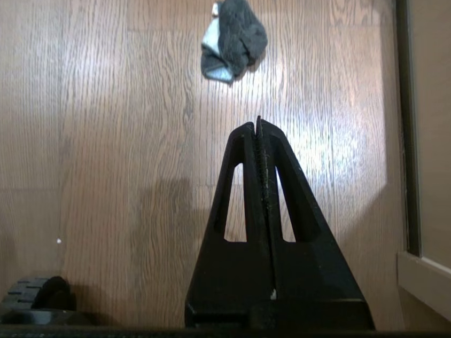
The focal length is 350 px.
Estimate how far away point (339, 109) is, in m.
0.635
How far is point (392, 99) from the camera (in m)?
0.637
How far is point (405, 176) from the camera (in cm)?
62.3
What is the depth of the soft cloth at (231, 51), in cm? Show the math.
True size ≈ 14.3 cm
Edge pixels: (222, 80), (247, 2)
Size in the image = sqrt((247 - 222)^2 + (80 - 2)^2) = 82 px
Distance = focal length * true size / size in the image = 350 * 14.3 / 82 = 61.0 cm
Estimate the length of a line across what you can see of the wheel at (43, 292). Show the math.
True size ≈ 10.5 cm
Edge pixels: (7, 292), (71, 293)
Size in the image = sqrt((71 - 7)^2 + (293 - 292)^2) = 64 px
